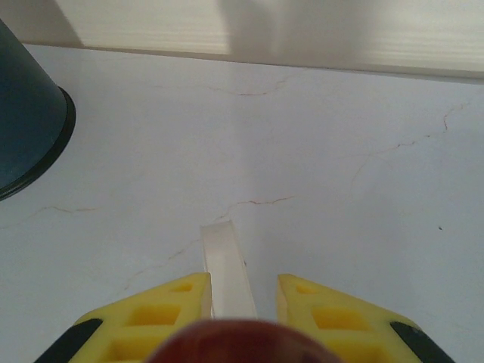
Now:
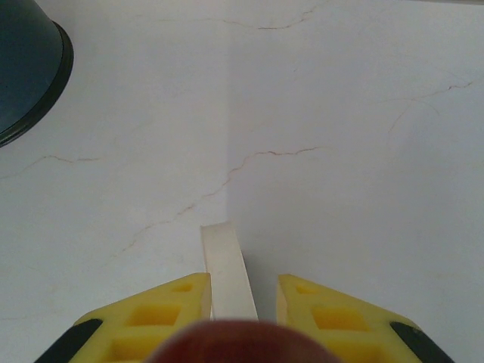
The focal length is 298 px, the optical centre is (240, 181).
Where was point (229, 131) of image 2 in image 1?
[215, 184]
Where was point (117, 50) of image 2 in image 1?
[115, 112]
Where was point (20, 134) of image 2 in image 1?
[22, 187]
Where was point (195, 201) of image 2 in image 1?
[185, 246]
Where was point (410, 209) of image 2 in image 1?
[372, 250]
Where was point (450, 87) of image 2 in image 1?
[399, 145]
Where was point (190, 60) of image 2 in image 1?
[181, 121]
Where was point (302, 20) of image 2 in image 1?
[276, 88]
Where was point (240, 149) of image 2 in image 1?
[225, 199]
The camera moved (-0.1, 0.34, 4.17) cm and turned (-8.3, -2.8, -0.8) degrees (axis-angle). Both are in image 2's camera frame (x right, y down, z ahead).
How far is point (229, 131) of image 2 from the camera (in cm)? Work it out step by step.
Match in image 1: (215, 184)
Lens distortion: small
Without the rotation = (215, 184) rotated by (8.3, 2.8, 0.8) degrees = (230, 140)
Shift in y = 140 - 131 = 9 px, too small to triangulate
Depth ≈ 31.1 cm
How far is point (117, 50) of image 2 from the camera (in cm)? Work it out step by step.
Match in image 1: (115, 112)
Lens distortion: small
Without the rotation = (115, 112) rotated by (8.3, 2.8, 0.8) degrees = (128, 65)
Shift in y = 65 - 50 = 15 px
Pixels from centre = 65 - 181 = -116 px
Depth = (focal length · move down - pixels from centre · move ahead) / shift = (298 · 0.34 - (-116) · 4.17) / 15 = (101.32 - (-483.72)) / 15 = 585.04 / 15 = 39.0 cm
